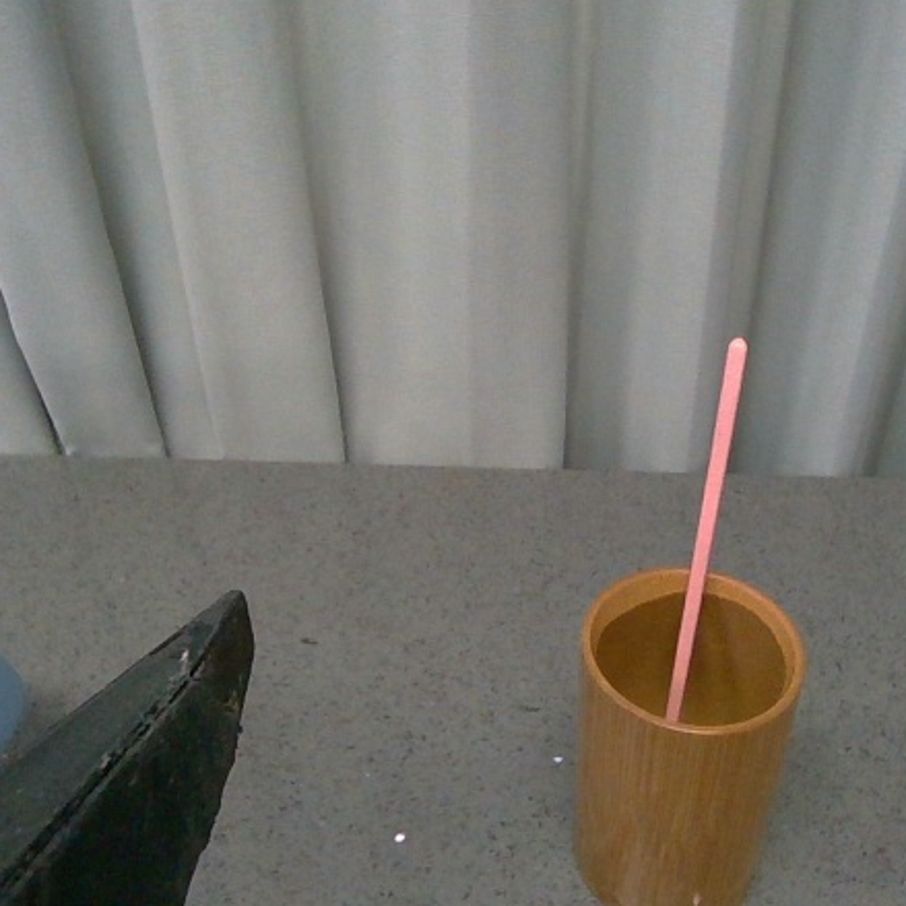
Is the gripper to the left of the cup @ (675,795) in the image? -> Yes.
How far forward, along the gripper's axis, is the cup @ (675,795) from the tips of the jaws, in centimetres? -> Approx. 10.8 centimetres.
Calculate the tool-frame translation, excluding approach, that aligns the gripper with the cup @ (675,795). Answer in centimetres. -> Right by 5.2 centimetres, down by 18.4 centimetres.
